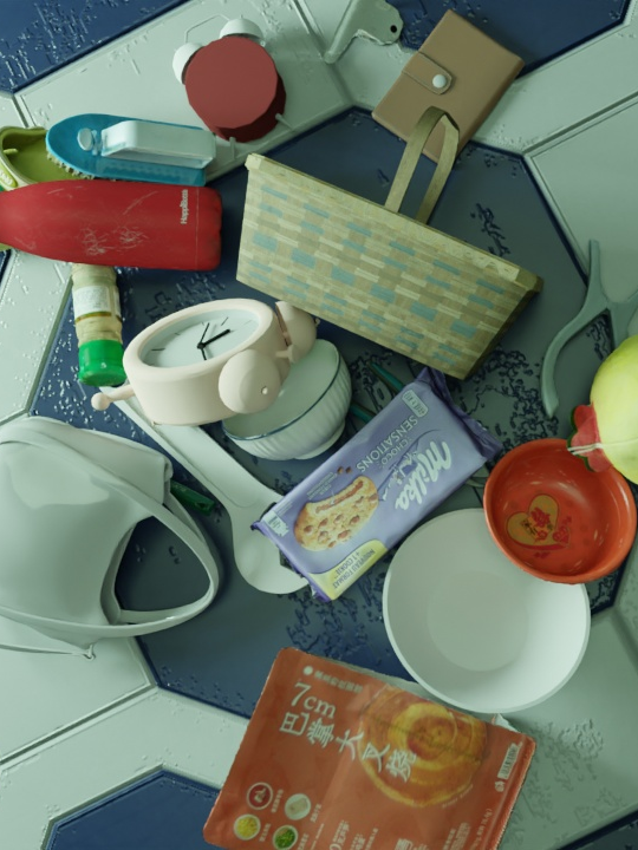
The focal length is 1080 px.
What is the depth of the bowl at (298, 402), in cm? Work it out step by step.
Opposite edges: (238, 447), (341, 356)
Actual span parallel to the image plane ≈ 11.7 cm
Span in pixels = √((341 - 238)² + (447 - 356)²) = 137 px
Depth = focal length × actual span / span in pixels = 1080 × 11.7 / 137 = 92.2 cm
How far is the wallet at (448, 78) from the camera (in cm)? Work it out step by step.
Opposite edges: (484, 32), (404, 140)
Actual span parallel to the image plane ≈ 12.1 cm
Span in pixels = √((484 - 404)² + (140 - 32)²) = 134 px
Depth = focal length × actual span / span in pixels = 1080 × 12.1 / 134 = 97.5 cm
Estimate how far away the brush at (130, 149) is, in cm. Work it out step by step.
Opposite edges: (45, 141), (215, 156)
Actual span parallel to the image plane ≈ 14.7 cm
Span in pixels = √((215 - 45)² + (156 - 141)²) = 171 px
Depth = focal length × actual span / span in pixels = 1080 × 14.7 / 171 = 92.8 cm
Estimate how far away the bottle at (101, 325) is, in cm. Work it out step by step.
Opposite edges: (93, 265), (103, 386)
Actual span parallel to the image plane ≈ 10.8 cm
Span in pixels = √((103 - 93)² + (386 - 265)²) = 121 px
Depth = focal length × actual span / span in pixels = 1080 × 10.8 / 121 = 96.4 cm
